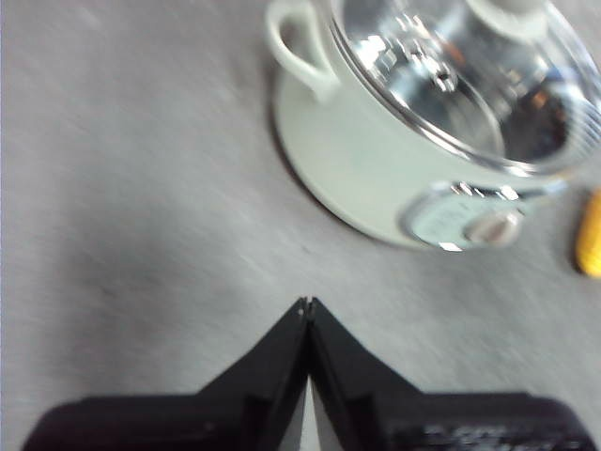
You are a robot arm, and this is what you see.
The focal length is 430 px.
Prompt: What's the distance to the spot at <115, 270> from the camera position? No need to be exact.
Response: 0.29 m

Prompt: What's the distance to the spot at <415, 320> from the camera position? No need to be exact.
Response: 0.35 m

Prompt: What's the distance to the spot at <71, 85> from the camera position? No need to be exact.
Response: 0.35 m

